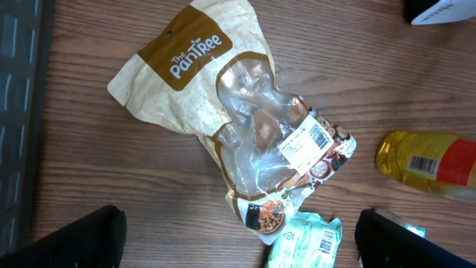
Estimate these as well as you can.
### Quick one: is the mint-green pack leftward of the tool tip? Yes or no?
no

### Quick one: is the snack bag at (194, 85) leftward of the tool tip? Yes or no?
yes

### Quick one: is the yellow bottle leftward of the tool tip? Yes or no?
no

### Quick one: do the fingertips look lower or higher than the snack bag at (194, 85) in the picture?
lower

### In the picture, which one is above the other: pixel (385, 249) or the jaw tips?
the jaw tips

